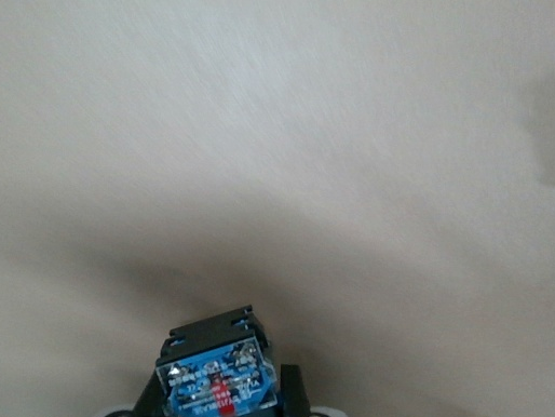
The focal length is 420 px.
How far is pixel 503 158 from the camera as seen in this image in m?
0.18

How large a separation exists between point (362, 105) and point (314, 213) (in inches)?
1.90

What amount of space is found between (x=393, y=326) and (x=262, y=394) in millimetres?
80

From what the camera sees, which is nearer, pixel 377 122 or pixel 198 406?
pixel 198 406

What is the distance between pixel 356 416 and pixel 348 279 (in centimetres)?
6.7

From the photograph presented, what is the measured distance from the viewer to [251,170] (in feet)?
0.57

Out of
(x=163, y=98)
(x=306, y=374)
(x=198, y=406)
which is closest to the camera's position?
(x=198, y=406)

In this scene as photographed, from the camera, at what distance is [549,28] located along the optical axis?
0.593ft

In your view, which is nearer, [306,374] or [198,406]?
[198,406]

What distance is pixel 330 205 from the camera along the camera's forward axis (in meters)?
0.18

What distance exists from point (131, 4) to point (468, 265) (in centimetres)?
17.8

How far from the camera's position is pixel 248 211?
0.18 m

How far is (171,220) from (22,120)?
2.78 inches

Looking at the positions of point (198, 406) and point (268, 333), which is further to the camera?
point (268, 333)

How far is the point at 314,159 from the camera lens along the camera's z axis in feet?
0.58

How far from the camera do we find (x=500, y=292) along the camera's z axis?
19.3cm

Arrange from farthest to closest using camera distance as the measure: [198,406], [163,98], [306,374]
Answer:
1. [306,374]
2. [163,98]
3. [198,406]

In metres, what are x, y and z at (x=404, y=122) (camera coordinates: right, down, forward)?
(0.052, -0.035, 0.179)

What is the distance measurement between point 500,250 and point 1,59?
0.729 feet

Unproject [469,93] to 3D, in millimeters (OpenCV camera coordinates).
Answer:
(79, -48, 180)

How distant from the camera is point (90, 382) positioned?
6.95 inches

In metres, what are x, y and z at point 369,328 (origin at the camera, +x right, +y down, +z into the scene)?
(0.041, 0.054, 0.188)

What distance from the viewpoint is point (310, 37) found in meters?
0.17
